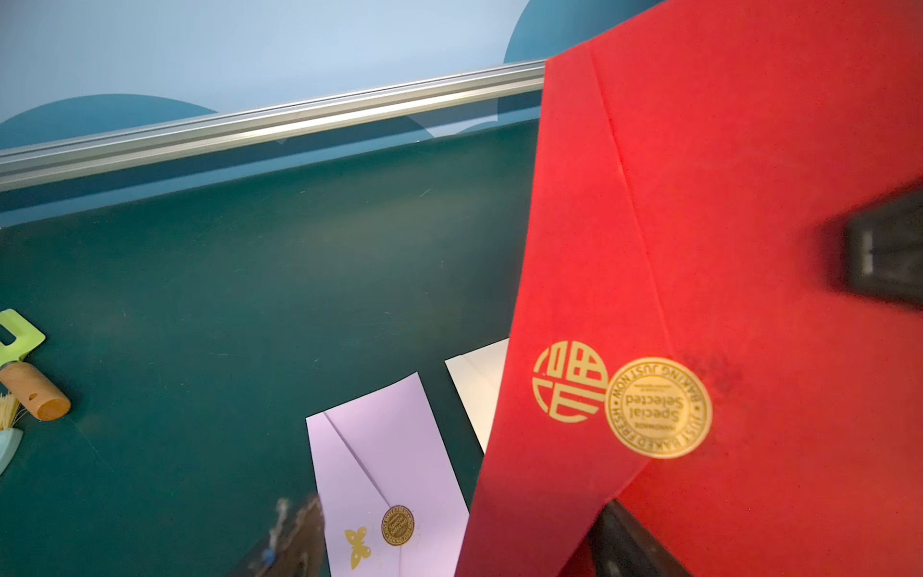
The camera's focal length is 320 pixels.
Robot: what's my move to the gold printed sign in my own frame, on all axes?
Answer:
About 3.7 centimetres right, 2.4 centimetres up and 2.1 centimetres forward.
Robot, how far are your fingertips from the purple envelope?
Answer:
20.0 centimetres, roughly.
